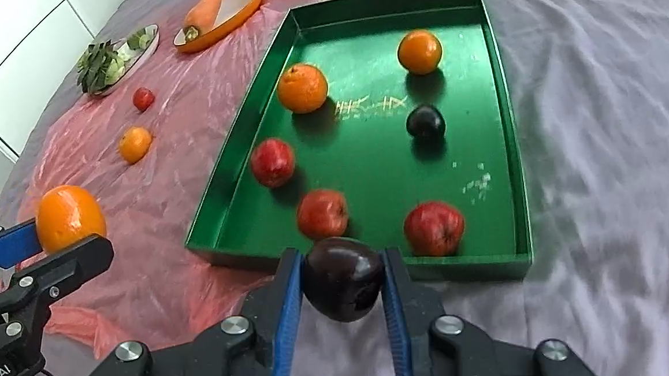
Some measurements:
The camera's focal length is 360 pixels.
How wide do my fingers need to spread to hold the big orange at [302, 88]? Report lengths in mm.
Just about 45 millimeters.
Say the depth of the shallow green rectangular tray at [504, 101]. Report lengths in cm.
The shallow green rectangular tray at [504, 101] sits about 23.1 centimeters away.
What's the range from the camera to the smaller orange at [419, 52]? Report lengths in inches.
Estimated at 11.0 inches.
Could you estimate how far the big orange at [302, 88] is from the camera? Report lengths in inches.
It's about 11.5 inches away.
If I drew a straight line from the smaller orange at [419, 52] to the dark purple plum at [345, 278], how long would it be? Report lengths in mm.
227 millimeters or so.
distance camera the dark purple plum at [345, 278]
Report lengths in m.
0.103 meters.
